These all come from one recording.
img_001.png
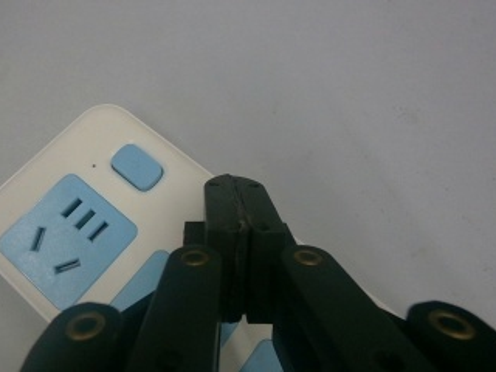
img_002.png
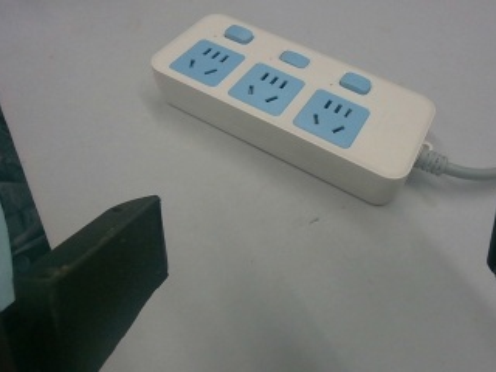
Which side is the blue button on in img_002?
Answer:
right
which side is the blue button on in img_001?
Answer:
left
